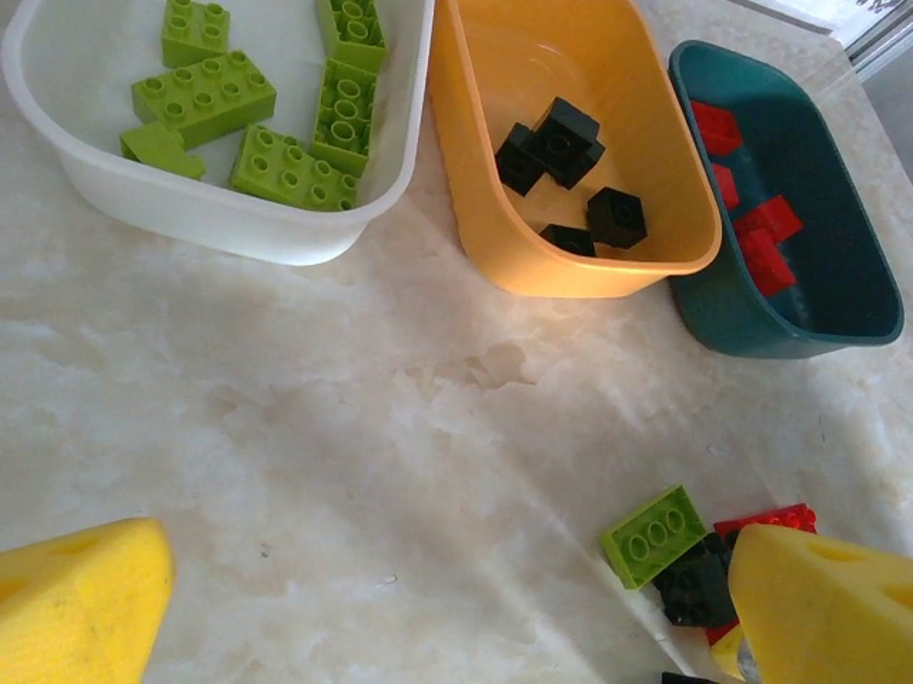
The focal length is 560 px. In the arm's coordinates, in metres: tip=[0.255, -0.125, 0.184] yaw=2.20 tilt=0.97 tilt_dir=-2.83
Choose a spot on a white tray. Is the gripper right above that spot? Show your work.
White tray: pixel (214, 214)
Spot straight below the gripper: (279, 585)
Offset right in the picture ≈ -0.054 m
Offset up in the picture ≈ 0.140 m
Picture right, in the arm's axes = (cos(yaw), sin(yaw)) = (cos(2.20), sin(2.20)) = (-0.589, 0.808)
Picture up, in the arm's axes = (-sin(yaw), cos(yaw)) = (-0.808, -0.589)
Move = offset right · picture right + offset up · picture up = -0.054 · (-0.589, 0.808) + 0.140 · (-0.808, -0.589) = (-0.081, -0.126) m
New position = tip + move = (0.255, -0.125) + (-0.081, -0.126) = (0.174, -0.251) m
Length of the move = √((-0.081)² + (-0.126)²) = 0.150 m
Lined up (within 0.02 m)? 0.150 ≥ 0.02, so no
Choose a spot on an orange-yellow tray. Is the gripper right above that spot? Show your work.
Orange-yellow tray: pixel (571, 264)
Spot straight below the gripper: (279, 585)
Offset right in the picture ≈ 0.112 m
Offset up in the picture ≈ 0.150 m
Picture right, in the arm's axes = (cos(yaw), sin(yaw)) = (cos(2.20), sin(2.20)) = (-0.589, 0.808)
Picture up, in the arm's axes = (-sin(yaw), cos(yaw)) = (-0.808, -0.589)
Move = offset right · picture right + offset up · picture up = 0.112 · (-0.589, 0.808) + 0.150 · (-0.808, -0.589) = (-0.187, 0.002) m
New position = tip + move = (0.255, -0.125) + (-0.187, 0.002) = (0.068, -0.123) m
Length of the move = √((-0.187)² + 0.002²) = 0.187 m
Lined up (within 0.02 m)? 0.187 ≥ 0.02, so no
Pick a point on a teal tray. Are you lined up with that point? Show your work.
Teal tray: pixel (742, 321)
Spot straight below the gripper: (279, 585)
Offset right in the picture ≈ 0.252 m
Offset up in the picture ≈ 0.156 m
Picture right, in the arm's axes = (cos(yaw), sin(yaw)) = (cos(2.20), sin(2.20)) = (-0.589, 0.808)
Picture up, in the arm's axes = (-sin(yaw), cos(yaw)) = (-0.808, -0.589)
Move = offset right · picture right + offset up · picture up = 0.252 · (-0.589, 0.808) + 0.156 · (-0.808, -0.589) = (-0.274, 0.112) m
New position = tip + move = (0.255, -0.125) + (-0.274, 0.112) = (-0.019, -0.013) m
Length of the move = √((-0.274)² + 0.112²) = 0.296 m
Lined up (within 0.02 m)? 0.296 ≥ 0.02, so no
